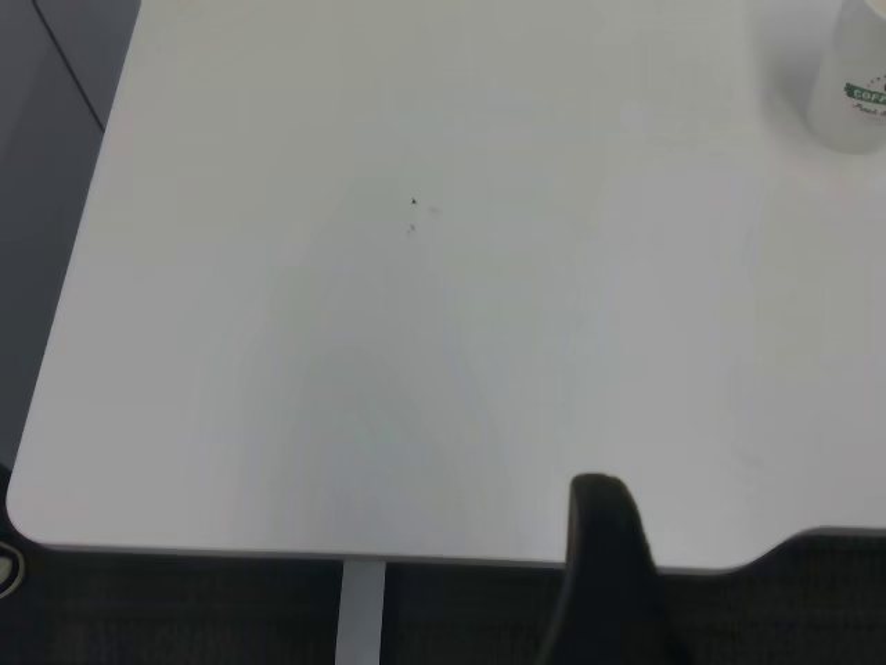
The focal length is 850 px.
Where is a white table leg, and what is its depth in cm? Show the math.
Pixel: (364, 610)
Edges: (339, 611), (381, 614)
Span in the image = sqrt((381 - 339)**2 + (614 - 611)**2) = 42 px
True span ~ 6.3 cm
Depth = focal length * true span / span in the image = 850 * 6.3 / 42 = 127.5 cm
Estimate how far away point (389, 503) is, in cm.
49.5
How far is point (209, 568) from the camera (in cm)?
134.2
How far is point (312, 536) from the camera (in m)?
0.486
